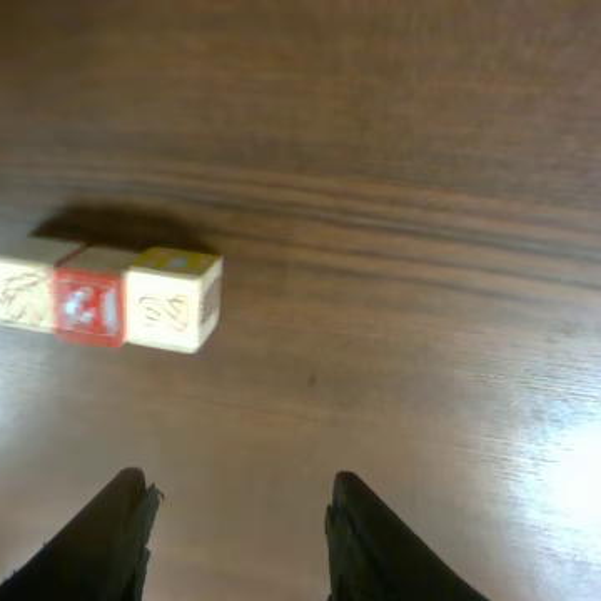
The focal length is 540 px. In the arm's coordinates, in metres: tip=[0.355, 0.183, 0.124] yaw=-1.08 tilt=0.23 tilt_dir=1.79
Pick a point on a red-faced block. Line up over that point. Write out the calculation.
Red-faced block: at (90, 276)
Spot straight below the gripper: (310, 269)
Offset right in the picture ~ -0.080 m
Offset up in the picture ~ 0.002 m
Picture right, in the arm's axes = (cos(yaw), sin(yaw)) = (cos(-1.08), sin(-1.08)) = (0.471, -0.882)
Picture up, in the arm's axes = (-sin(yaw), cos(yaw)) = (0.882, 0.471)
Move = offset right * picture right + offset up * picture up = -0.080 * (0.471, -0.882) + 0.002 * (0.882, 0.471) = (-0.036, 0.072) m
New position = tip + move = (0.355, 0.183) + (-0.036, 0.072) = (0.319, 0.255) m
Distance to move = sqrt((-0.036)**2 + 0.072**2) = 0.080 m
Lined up before moving (within 0.02 m)? 0.080 >= 0.02, so no
